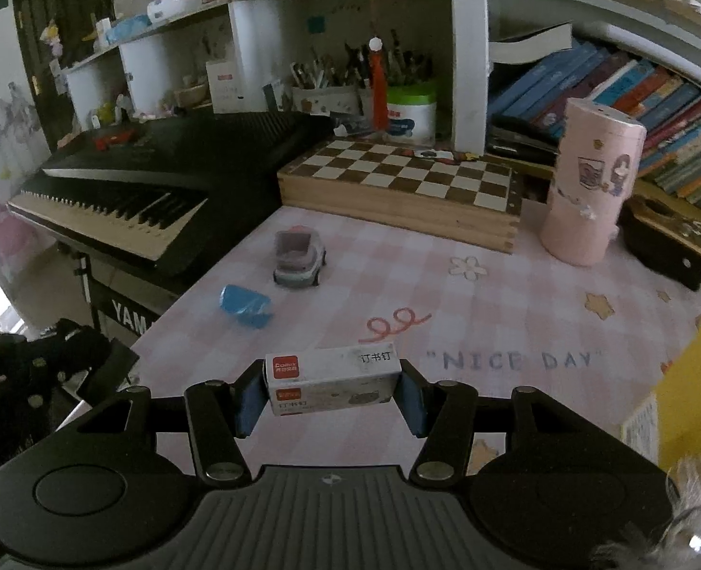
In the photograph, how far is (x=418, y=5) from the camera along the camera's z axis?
538 mm

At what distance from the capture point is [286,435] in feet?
0.724

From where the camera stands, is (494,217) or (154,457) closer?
(154,457)

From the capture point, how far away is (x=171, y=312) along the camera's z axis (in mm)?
313

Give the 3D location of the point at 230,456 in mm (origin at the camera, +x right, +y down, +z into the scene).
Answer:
(-23, 33, 61)

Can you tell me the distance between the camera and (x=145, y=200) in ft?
1.540

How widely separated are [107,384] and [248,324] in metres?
0.154

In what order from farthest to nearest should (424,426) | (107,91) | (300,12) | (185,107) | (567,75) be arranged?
(107,91) → (185,107) → (300,12) → (567,75) → (424,426)

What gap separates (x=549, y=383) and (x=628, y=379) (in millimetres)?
81

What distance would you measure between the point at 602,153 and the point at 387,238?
240mm

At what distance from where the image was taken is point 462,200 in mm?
345

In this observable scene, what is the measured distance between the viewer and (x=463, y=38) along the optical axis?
340 millimetres

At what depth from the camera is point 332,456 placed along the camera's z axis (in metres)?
0.208

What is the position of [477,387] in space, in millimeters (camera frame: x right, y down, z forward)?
(92, 73, 239)

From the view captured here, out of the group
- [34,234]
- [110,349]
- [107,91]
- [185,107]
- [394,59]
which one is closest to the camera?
[110,349]

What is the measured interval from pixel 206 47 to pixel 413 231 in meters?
0.864

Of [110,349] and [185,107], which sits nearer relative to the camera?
[110,349]

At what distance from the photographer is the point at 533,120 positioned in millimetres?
438

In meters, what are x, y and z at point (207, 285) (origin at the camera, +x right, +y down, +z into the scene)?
(-0.143, 0.000, 0.339)

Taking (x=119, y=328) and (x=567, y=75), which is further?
(x=119, y=328)

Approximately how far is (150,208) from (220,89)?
368mm

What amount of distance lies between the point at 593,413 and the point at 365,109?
2.046 ft

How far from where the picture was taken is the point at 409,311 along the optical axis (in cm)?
29.9
